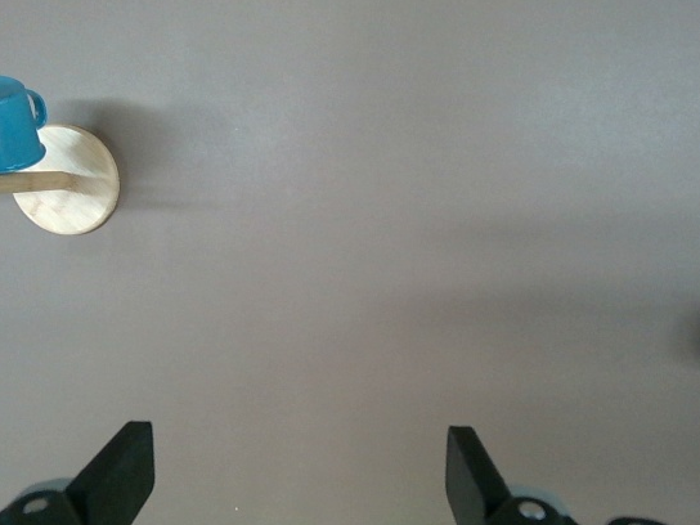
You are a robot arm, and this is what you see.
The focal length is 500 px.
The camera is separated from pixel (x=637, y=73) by 0.567 meters.
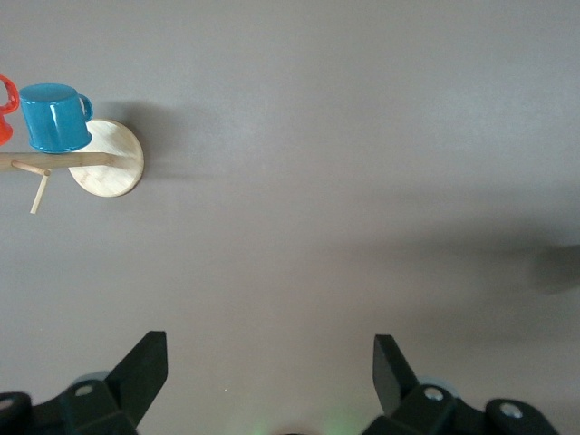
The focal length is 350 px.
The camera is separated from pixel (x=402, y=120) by 0.571 meters.
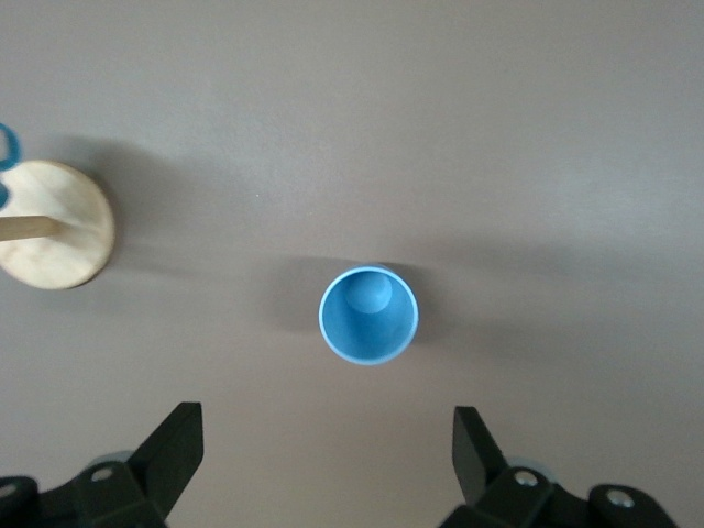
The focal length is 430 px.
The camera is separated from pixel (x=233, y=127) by 0.420 meters.
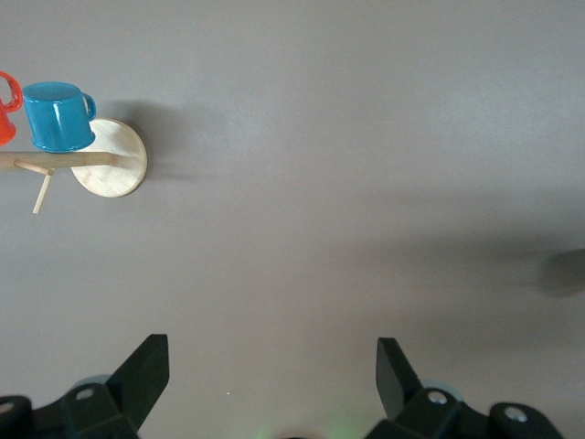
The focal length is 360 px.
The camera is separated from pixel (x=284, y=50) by 0.557 meters.
